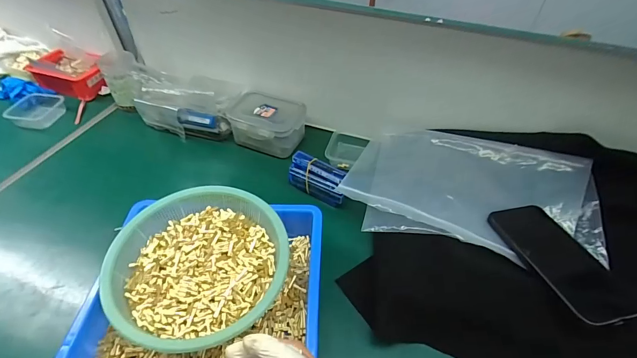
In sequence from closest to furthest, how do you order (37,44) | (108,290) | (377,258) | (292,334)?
1. (108,290)
2. (292,334)
3. (377,258)
4. (37,44)

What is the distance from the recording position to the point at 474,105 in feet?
1.860

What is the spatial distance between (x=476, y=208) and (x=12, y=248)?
2.078 ft

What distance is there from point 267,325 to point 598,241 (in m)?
0.413

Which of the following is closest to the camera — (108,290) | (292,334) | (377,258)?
(108,290)

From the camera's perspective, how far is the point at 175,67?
2.243 ft

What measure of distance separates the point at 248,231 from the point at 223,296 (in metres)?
0.089

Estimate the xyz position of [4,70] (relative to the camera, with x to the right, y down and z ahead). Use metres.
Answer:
(-0.697, -0.241, 0.774)

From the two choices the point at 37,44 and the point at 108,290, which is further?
the point at 37,44

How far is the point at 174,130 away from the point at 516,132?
23.10 inches

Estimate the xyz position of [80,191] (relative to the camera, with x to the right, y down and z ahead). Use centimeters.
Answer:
(-38.1, 1.9, 55.7)

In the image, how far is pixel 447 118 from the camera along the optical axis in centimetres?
58.5

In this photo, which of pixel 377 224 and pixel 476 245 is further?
pixel 377 224

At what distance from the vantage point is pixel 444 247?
41.9 centimetres

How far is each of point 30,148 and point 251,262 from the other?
55.8 cm

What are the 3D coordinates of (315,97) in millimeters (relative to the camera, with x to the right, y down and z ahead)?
(-6, -162, 689)

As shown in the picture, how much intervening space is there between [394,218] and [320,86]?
344 millimetres

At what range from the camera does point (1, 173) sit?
23.85 inches

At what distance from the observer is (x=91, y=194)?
0.559 metres

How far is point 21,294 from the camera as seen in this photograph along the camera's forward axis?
42.6cm

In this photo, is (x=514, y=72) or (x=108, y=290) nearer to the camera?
(x=108, y=290)

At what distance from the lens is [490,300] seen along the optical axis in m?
0.382

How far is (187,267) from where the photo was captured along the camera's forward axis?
0.358 metres
